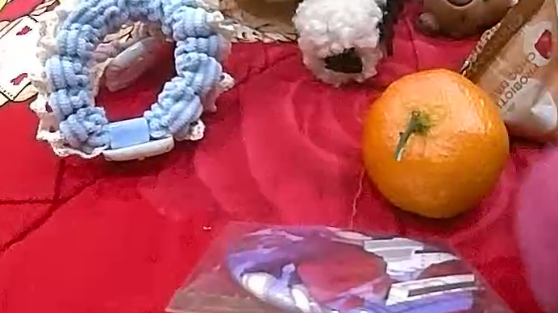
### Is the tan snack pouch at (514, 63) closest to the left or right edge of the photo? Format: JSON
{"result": "right"}

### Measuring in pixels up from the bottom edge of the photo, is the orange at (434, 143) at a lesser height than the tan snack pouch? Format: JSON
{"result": "yes"}

